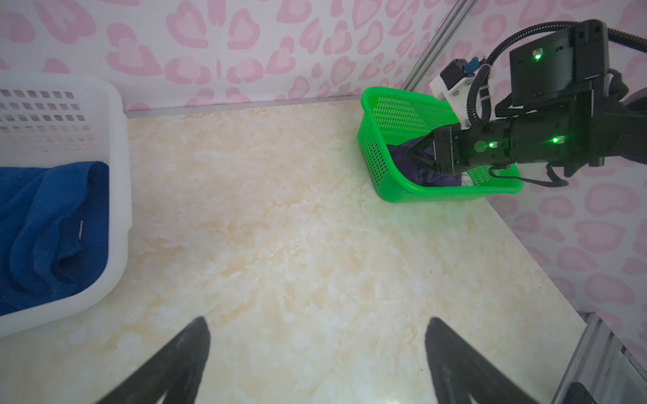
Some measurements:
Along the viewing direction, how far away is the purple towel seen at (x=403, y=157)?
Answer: approximately 16.8in
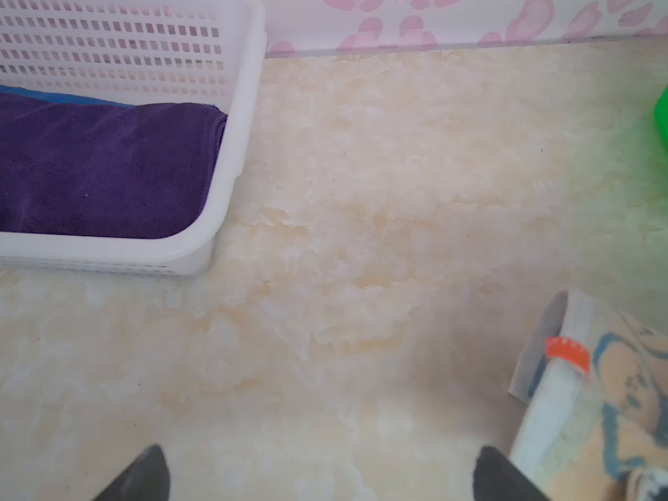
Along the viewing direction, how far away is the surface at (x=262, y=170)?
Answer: approximately 14.3in
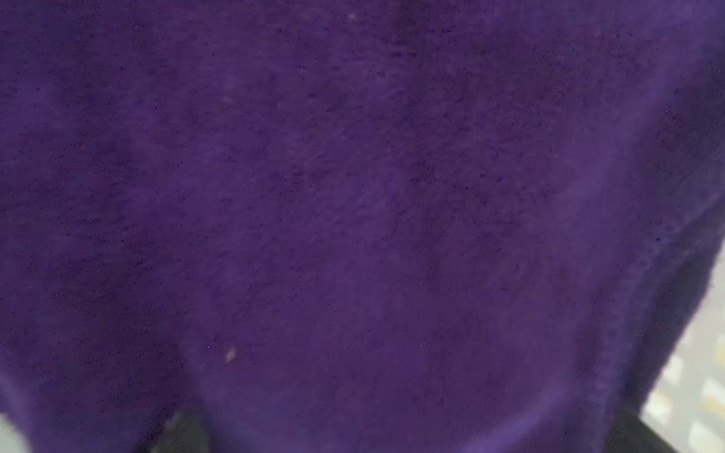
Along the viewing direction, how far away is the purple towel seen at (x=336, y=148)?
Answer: approximately 3.0in
